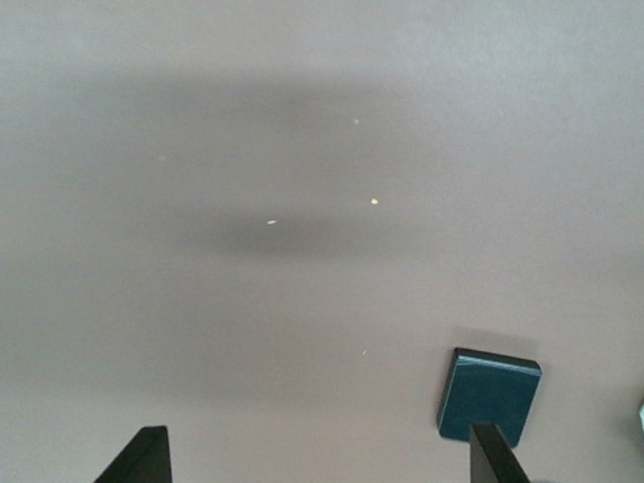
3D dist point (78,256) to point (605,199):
42.7 cm
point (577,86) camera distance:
34.9 cm
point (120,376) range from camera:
47.6 cm
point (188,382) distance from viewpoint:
46.9 cm
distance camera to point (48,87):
40.2 cm
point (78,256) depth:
44.3 cm
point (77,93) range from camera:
40.0 cm
